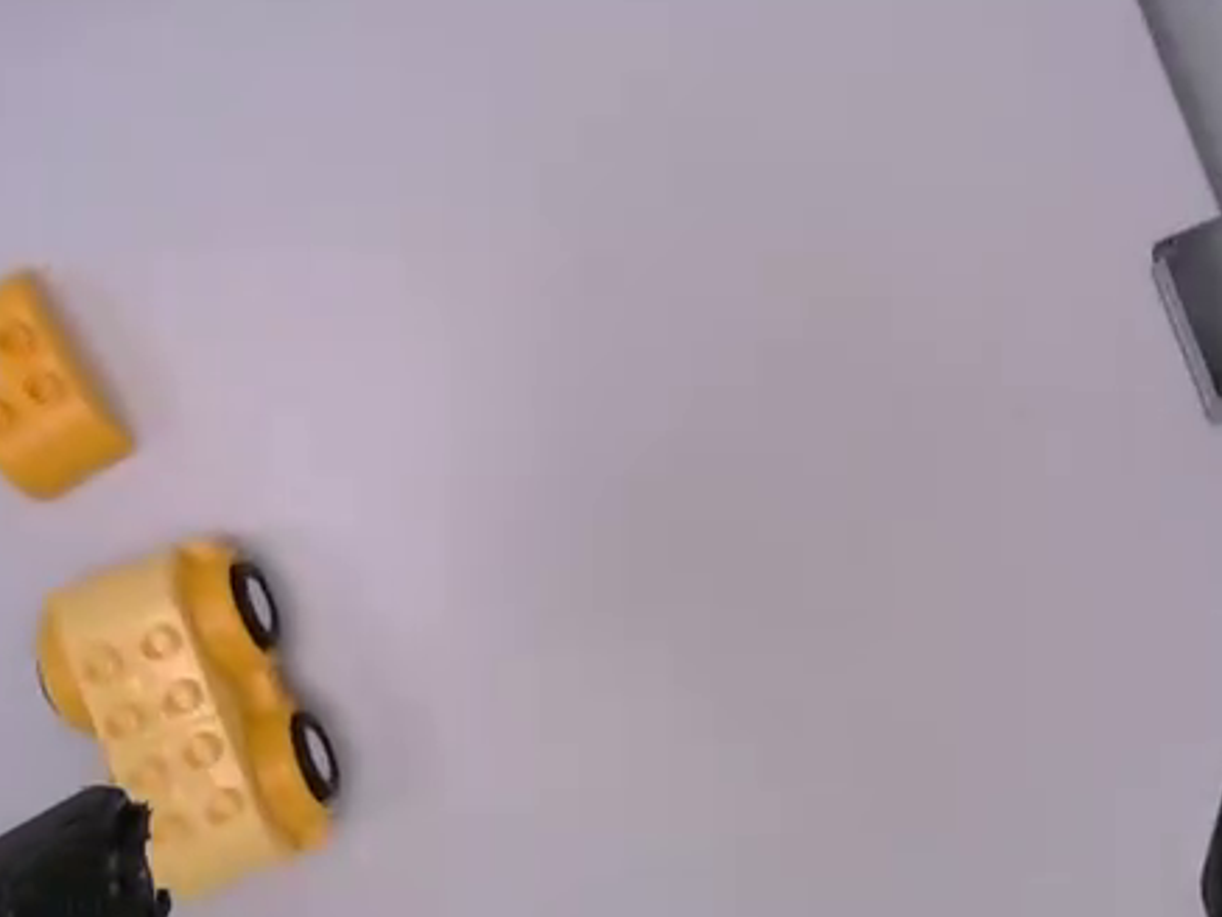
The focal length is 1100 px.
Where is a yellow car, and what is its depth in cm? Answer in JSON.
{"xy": [160, 641], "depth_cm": 29.1}
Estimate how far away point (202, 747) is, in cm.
29.2
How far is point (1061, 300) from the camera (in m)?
0.363
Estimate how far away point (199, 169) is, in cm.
33.2
